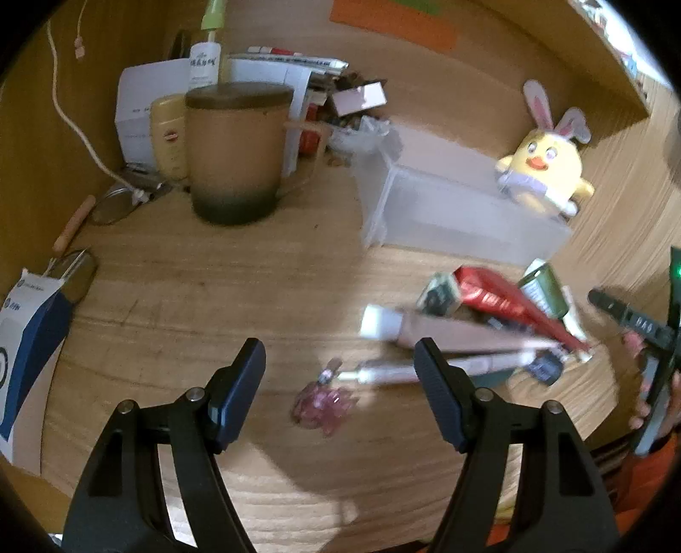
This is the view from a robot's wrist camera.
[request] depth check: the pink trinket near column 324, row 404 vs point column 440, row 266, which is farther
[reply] Point column 440, row 266
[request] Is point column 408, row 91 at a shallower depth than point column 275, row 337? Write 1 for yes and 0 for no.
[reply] 0
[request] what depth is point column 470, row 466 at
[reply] 42 millimeters
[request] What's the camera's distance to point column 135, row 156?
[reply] 233 millimeters
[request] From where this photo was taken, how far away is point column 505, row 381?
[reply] 160 millimeters
